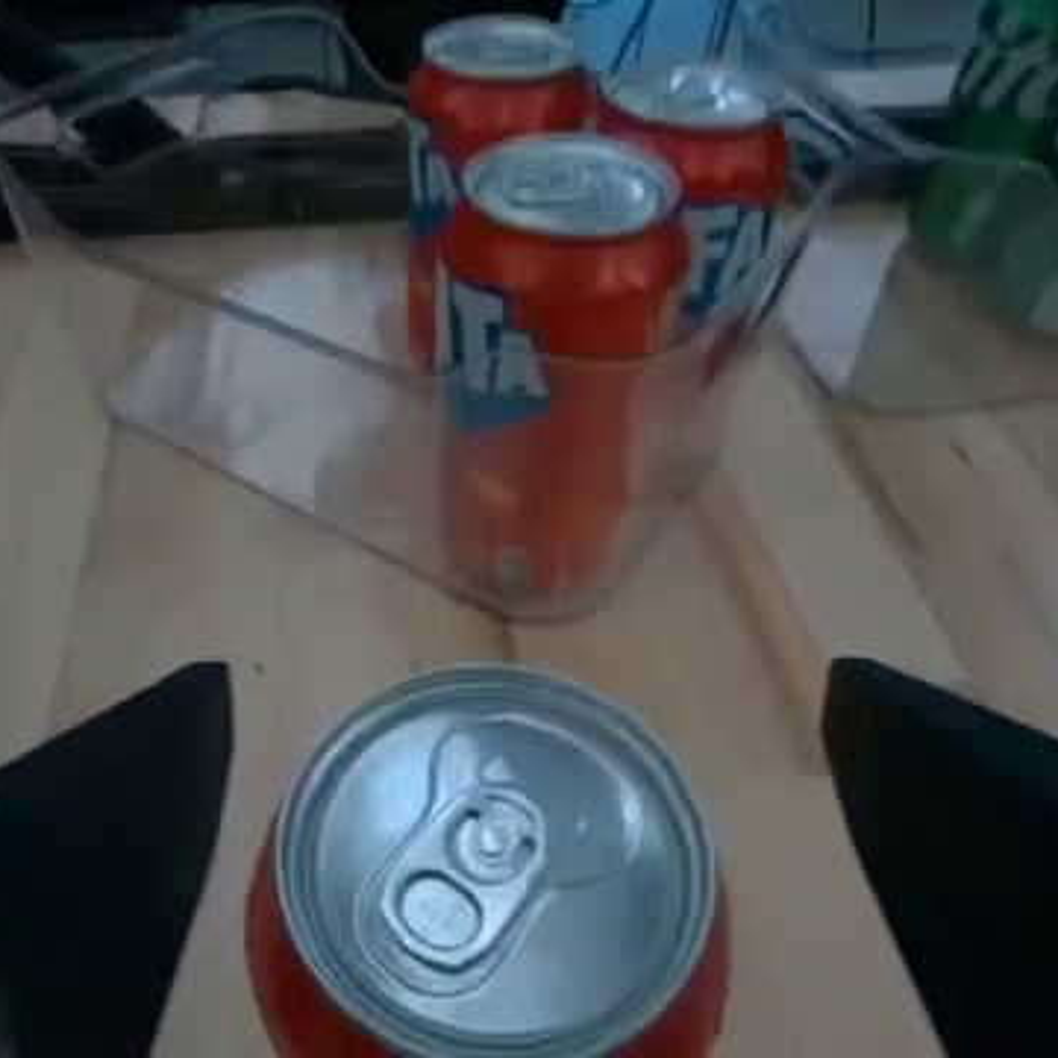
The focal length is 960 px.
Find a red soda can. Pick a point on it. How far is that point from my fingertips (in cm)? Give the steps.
Where the fingertips would meet: pixel (513, 700), depth ≈ 10.9 cm
Red soda can: pixel (489, 909), depth ≈ 11.2 cm
Forward = object depth − fingertip depth = 11.2 − 10.9 = 0.3 cm
Right of the fingertips ≈ -0.2 cm
Down from the fingertips ≈ 2.5 cm
Total distance = √(forward² + right² + down²) = √(0.3² + (-0.2)² + 2.5²) = 2.5 cm
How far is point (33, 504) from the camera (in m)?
0.346
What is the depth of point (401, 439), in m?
0.293
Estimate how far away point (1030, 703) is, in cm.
28.0
